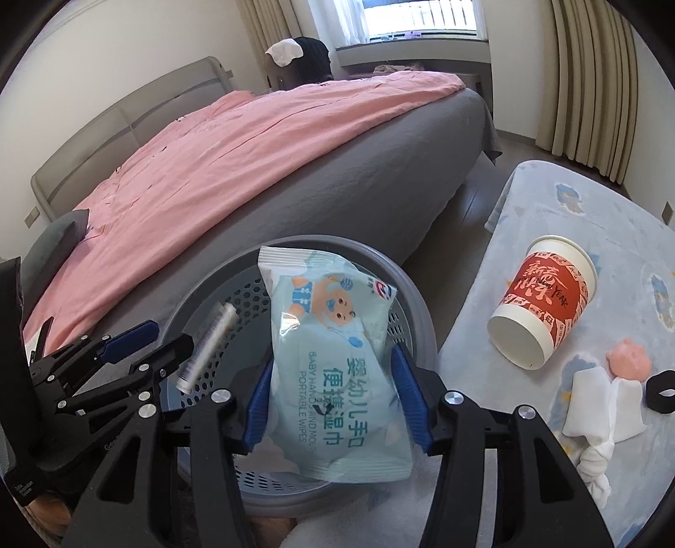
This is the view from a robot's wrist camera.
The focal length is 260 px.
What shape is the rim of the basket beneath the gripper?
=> The rim of the basket is round.
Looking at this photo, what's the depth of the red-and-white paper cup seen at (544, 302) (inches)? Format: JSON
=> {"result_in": 4.8}
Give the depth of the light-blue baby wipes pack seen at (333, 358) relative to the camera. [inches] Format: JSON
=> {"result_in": 3.8}
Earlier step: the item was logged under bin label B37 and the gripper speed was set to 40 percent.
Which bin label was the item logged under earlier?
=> Bin label B37
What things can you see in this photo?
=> There is a bed, a basket, a pack of wipes, a paper cup, some small items on a covered table, curtains and a window.
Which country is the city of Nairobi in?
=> Nairobi is in Kenya.
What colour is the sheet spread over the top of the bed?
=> Pink
